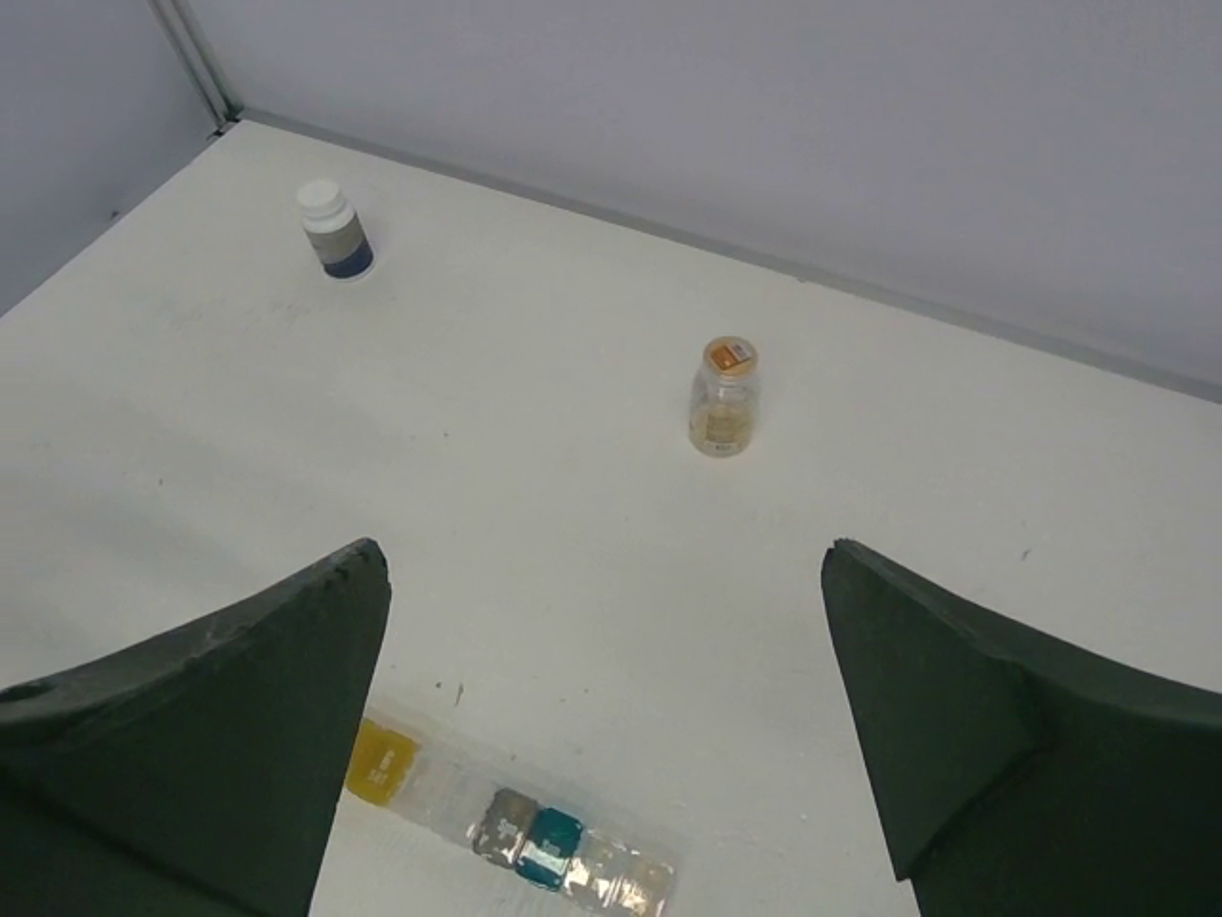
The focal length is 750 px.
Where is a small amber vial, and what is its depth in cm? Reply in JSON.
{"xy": [718, 428], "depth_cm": 56.4}
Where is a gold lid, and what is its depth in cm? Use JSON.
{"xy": [732, 358], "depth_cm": 52.5}
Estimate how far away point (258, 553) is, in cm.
56.6
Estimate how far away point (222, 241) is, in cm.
76.6
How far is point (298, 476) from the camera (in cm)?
60.2
